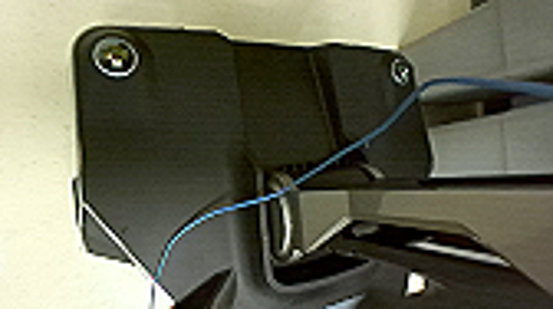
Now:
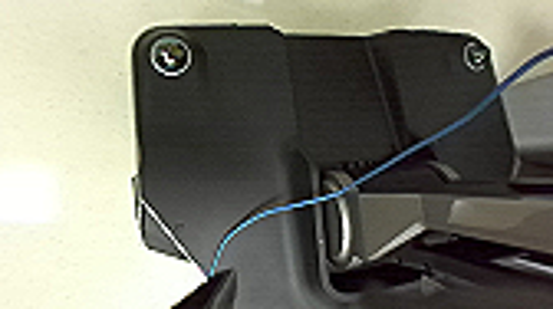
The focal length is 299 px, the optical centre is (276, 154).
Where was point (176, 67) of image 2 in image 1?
[121, 68]
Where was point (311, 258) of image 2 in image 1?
[255, 253]
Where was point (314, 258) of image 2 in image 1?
[258, 253]
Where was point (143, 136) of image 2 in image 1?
[84, 135]
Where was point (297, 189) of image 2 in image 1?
[243, 189]
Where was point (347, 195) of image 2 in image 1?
[287, 194]
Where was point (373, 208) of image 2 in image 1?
[310, 204]
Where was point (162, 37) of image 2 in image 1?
[106, 37]
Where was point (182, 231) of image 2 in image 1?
[127, 234]
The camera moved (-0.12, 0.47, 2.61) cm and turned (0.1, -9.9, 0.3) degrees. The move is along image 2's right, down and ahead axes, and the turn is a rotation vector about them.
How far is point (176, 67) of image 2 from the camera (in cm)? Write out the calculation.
In image 1: (121, 68)
Lens distortion: small
With the camera's turn undone = (121, 68) rotated by (-0.1, 9.9, -0.3) degrees = (181, 75)
Disparity in y = 75 - 67 = 8 px, too small to triangulate
Estimated depth ≈ 40.9 cm
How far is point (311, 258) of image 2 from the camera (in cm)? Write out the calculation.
In image 1: (255, 253)
Lens distortion: small
With the camera's turn undone = (255, 253) rotated by (-0.1, 9.9, -0.3) degrees = (307, 254)
Disparity in x = 307 - 311 = -4 px, too small to triangulate
Estimated depth ≈ 38.1 cm
